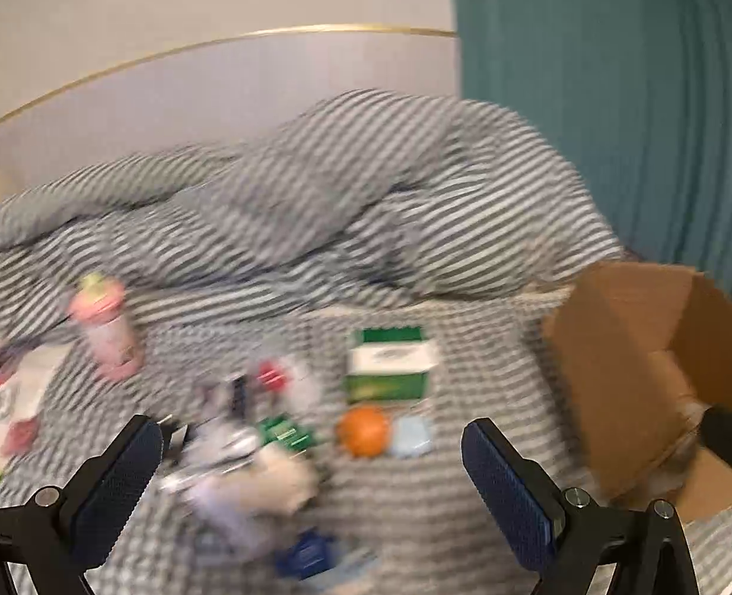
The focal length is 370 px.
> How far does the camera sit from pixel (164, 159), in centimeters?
about 59.6 cm
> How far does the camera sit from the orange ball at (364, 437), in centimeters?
about 34.6 cm
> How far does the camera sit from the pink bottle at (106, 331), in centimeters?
about 41.0 cm
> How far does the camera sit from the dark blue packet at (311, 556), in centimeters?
about 24.6 cm
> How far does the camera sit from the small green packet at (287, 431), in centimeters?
about 36.2 cm
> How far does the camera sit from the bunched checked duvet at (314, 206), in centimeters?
about 51.0 cm
